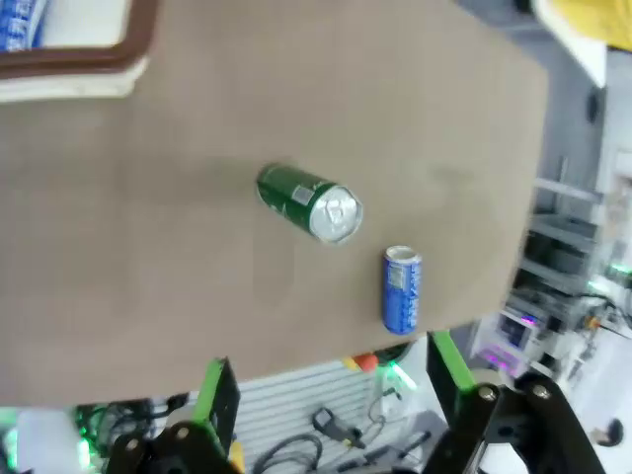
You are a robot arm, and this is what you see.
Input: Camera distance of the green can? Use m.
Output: About 0.295 m from the camera.
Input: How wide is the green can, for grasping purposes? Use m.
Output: 0.047 m wide.
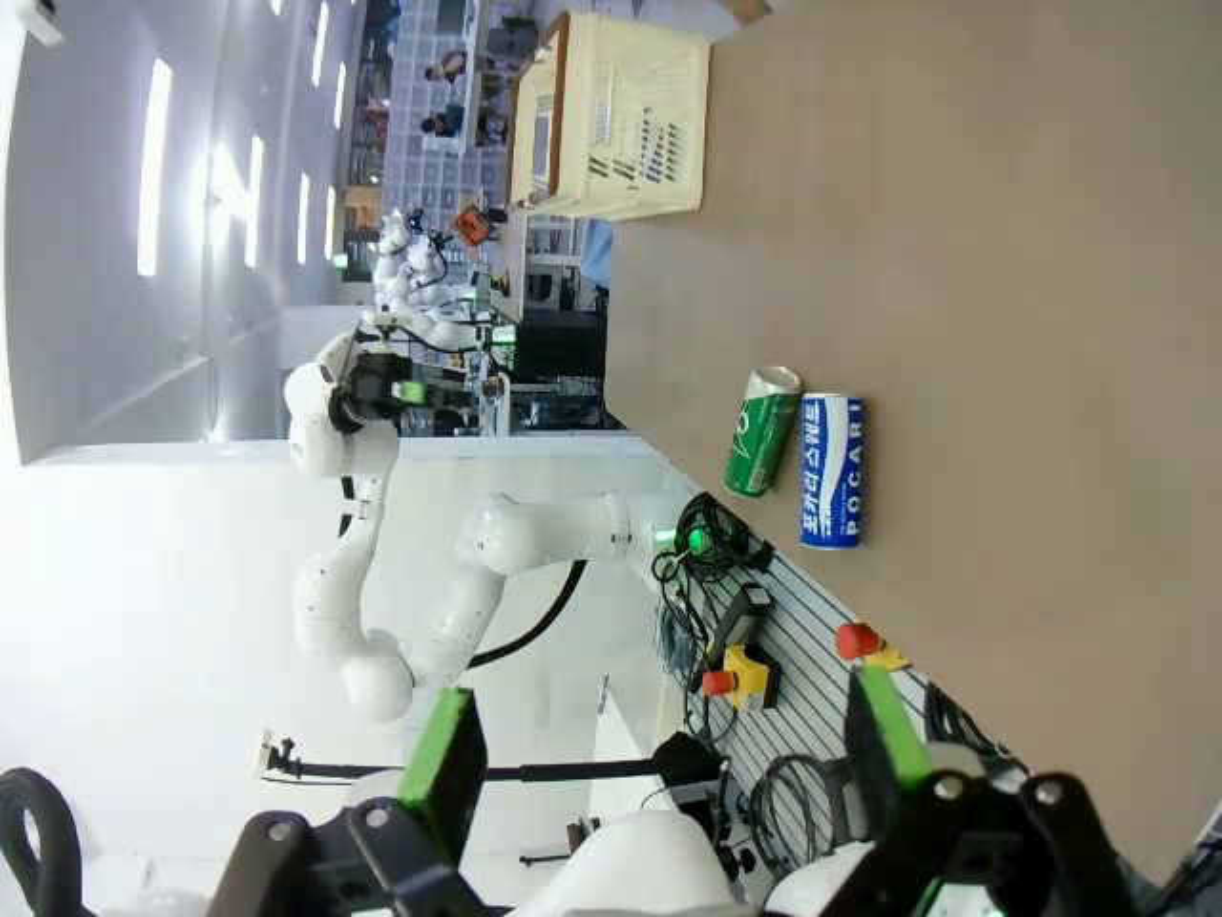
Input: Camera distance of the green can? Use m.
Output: About 0.679 m from the camera.
